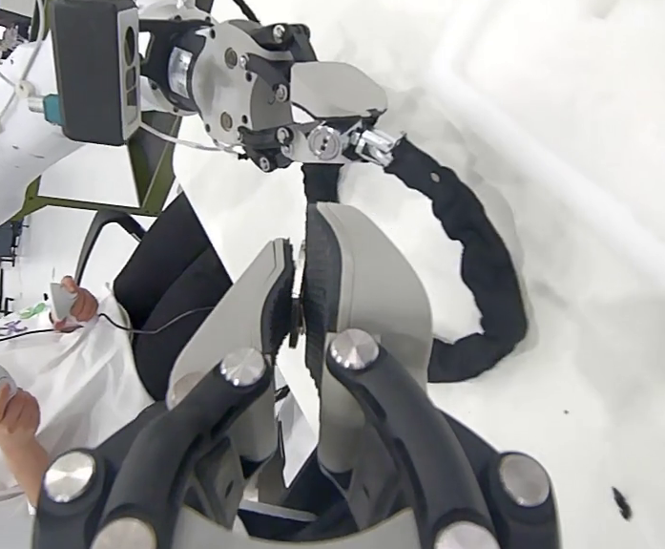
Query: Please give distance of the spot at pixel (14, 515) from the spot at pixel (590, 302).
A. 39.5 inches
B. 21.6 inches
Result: A
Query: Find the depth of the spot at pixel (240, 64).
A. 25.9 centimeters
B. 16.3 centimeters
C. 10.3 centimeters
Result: A
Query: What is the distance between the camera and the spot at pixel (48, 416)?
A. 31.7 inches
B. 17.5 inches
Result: A
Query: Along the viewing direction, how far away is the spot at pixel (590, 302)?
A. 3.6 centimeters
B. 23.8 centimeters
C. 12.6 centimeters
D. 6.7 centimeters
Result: B
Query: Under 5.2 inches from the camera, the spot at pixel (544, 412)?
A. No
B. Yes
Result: A
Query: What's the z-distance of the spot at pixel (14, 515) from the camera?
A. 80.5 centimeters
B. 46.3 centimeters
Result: A
